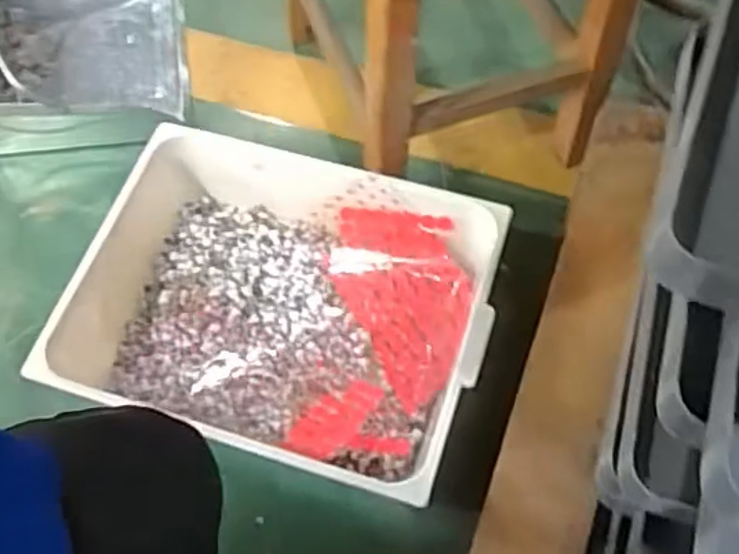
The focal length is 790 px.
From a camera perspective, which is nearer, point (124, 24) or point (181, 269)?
point (181, 269)

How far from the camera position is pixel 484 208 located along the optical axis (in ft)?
2.372

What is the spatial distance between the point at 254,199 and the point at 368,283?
153mm

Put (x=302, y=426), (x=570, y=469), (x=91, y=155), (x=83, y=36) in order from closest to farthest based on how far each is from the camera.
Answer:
(x=570, y=469) → (x=302, y=426) → (x=91, y=155) → (x=83, y=36)

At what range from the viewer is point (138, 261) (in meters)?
0.792

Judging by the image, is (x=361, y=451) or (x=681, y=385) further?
(x=361, y=451)

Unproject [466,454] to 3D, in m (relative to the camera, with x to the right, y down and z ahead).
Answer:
(0.090, 0.163, 0.733)

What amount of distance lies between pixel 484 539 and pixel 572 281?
22.6 cm

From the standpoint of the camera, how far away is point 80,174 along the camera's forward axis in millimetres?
909

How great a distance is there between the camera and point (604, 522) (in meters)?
0.557

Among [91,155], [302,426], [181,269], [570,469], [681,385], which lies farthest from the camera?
[91,155]

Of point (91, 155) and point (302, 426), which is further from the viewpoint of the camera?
point (91, 155)

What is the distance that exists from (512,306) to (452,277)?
0.073 metres

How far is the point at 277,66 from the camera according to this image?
98.2 centimetres

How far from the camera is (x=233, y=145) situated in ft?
2.564

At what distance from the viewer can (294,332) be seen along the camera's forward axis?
2.557ft

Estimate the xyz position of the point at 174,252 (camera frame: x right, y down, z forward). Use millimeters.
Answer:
(-200, -25, 806)

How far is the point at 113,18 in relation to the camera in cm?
102.4

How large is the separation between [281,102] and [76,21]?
0.306 meters

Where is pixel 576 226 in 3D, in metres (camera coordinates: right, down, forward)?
(0.178, -0.043, 0.685)

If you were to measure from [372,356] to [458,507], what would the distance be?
0.162 m

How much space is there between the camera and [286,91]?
97.9 centimetres

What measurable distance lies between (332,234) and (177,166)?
0.178 metres
